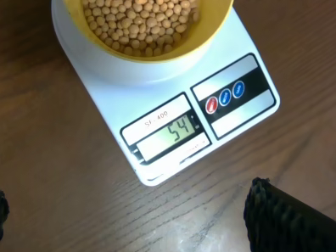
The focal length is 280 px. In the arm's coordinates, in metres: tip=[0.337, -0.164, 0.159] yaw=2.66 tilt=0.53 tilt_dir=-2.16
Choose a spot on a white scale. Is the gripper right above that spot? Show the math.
White scale: pixel (227, 59)
Where the gripper would land: (114, 151)
Gap right in the picture ≈ 0.098 m
Gap up in the picture ≈ 0.084 m
Picture right, in the arm's axes = (cos(yaw), sin(yaw)) = (cos(2.66), sin(2.66)) = (-0.886, 0.463)
Picture up, in the arm's axes = (-sin(yaw), cos(yaw)) = (-0.463, -0.886)
Move = gap right · picture right + gap up · picture up = 0.098 · (-0.886, 0.463) + 0.084 · (-0.463, -0.886) = (-0.126, -0.029) m
Goal = tip + move = (0.337, -0.164) + (-0.126, -0.029) = (0.211, -0.193) m
Length of the move = √((-0.126)² + (-0.029)²) = 0.129 m
Lined up (within 0.02 m)? 0.129 ≥ 0.02, so no
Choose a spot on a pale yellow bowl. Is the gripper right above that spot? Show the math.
Pale yellow bowl: pixel (146, 7)
Where the gripper would land: (114, 151)
Gap right in the picture ≈ 0.021 m
Gap up in the picture ≈ 0.116 m
Picture right, in the arm's axes = (cos(yaw), sin(yaw)) = (cos(2.66), sin(2.66)) = (-0.886, 0.463)
Picture up, in the arm's axes = (-sin(yaw), cos(yaw)) = (-0.463, -0.886)
Move = gap right · picture right + gap up · picture up = 0.021 · (-0.886, 0.463) + 0.116 · (-0.463, -0.886) = (-0.072, -0.093) m
Goal = tip + move = (0.337, -0.164) + (-0.072, -0.093) = (0.265, -0.257) m
Length of the move = √((-0.072)² + (-0.093)²) = 0.118 m
Lined up (within 0.02 m)? 0.118 ≥ 0.02, so no
